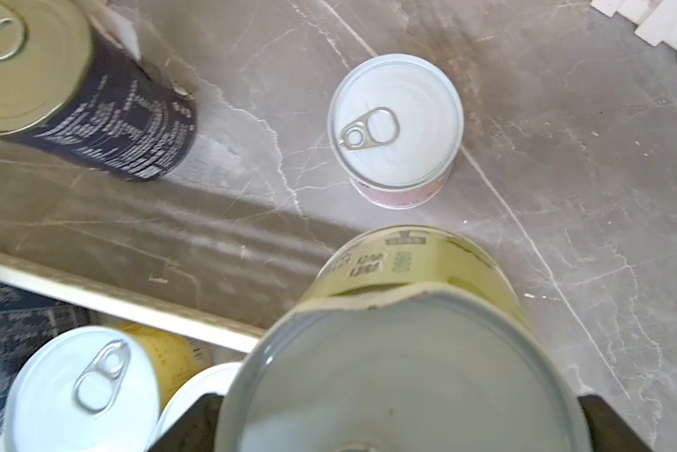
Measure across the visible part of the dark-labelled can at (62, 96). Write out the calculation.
Physical size ≈ 6.7 cm
Edges: (46, 151), (89, 14)
Size in pixels = √((89 - 46)² + (151 - 14)²) = 144 px
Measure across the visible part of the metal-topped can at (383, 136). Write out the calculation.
Physical size ≈ 7.5 cm
Edges: (338, 160), (459, 99)
Size in pixels = √((459 - 338)² + (160 - 99)²) = 136 px
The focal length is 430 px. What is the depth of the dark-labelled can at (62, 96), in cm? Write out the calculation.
Depth = focal length × physical size / size in pixels = 430 × 6.7 / 144 = 20.0 cm
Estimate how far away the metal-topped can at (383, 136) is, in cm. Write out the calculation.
Depth = focal length × physical size / size in pixels = 430 × 7.5 / 136 = 23.7 cm
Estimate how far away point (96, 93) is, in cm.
21.3
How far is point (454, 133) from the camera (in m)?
0.24
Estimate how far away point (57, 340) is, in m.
0.22
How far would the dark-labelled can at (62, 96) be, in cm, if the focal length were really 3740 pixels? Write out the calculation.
Depth = focal length × physical size / size in pixels = 3740 × 6.7 / 144 = 174.0 cm
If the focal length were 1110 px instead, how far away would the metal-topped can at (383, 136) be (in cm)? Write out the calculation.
Depth = focal length × physical size / size in pixels = 1110 × 7.5 / 136 = 61.2 cm
